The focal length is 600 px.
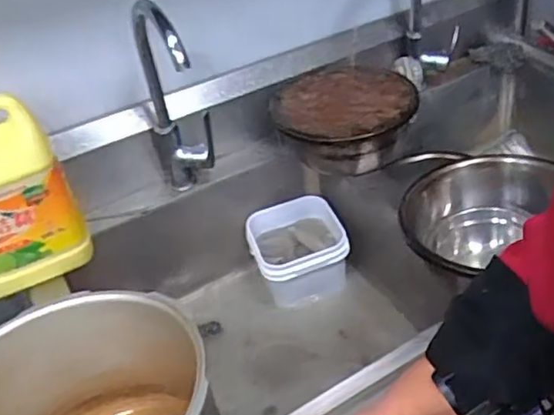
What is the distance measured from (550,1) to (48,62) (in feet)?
3.993

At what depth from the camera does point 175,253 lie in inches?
47.55

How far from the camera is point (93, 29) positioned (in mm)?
1057

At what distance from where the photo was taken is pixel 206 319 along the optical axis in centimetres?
119.7

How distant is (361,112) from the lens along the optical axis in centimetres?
106.2

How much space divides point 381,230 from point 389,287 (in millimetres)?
132

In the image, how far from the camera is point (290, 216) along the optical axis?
49.72 inches

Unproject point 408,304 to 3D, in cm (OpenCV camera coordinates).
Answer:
(25.4, 18.7, 114.5)

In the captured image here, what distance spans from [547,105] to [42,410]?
1.233 metres

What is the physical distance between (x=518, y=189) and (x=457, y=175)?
9.9cm

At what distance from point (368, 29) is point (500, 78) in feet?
1.139

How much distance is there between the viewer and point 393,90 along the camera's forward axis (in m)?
1.108

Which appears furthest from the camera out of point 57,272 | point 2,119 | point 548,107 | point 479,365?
point 548,107

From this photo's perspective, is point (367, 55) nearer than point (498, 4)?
Yes

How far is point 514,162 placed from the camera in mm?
855

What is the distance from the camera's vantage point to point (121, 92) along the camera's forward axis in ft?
3.778

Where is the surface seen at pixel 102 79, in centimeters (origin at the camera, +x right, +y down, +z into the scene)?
(-31.7, -23.4, 112.0)

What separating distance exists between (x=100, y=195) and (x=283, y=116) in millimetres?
371

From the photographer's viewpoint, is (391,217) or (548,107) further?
(548,107)

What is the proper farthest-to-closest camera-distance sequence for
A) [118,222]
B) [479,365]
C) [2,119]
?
1. [118,222]
2. [2,119]
3. [479,365]

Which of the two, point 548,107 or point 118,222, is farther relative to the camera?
point 548,107

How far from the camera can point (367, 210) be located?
1177mm

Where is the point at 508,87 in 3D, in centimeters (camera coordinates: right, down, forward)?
(55.5, -28.8, 138.6)
